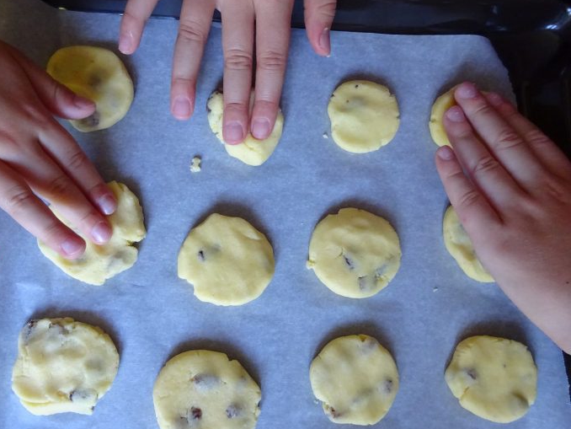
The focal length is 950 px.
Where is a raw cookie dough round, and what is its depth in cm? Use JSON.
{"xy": [205, 400], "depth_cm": 43.3}
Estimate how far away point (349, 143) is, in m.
0.459
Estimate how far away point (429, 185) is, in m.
0.457
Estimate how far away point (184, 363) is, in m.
0.431
